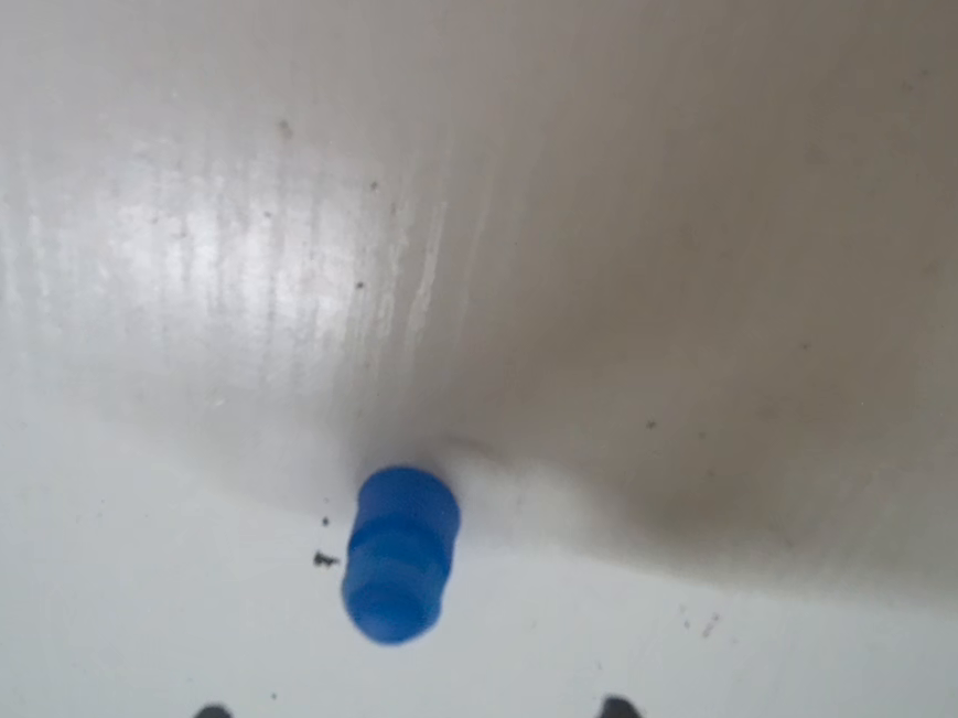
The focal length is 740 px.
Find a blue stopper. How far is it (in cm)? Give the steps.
Pixel: (406, 528)
Edges: (348, 546), (450, 566)
Span in pixels = sqrt((450 - 348)^2 + (566 - 546)^2) = 104 px
True span ≈ 1.5 cm
Distance = focal length * true span / span in pixels = 740 * 1.5 / 104 = 10.7 cm
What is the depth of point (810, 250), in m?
0.091
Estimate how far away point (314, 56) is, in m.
0.089
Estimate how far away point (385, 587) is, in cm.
10.2
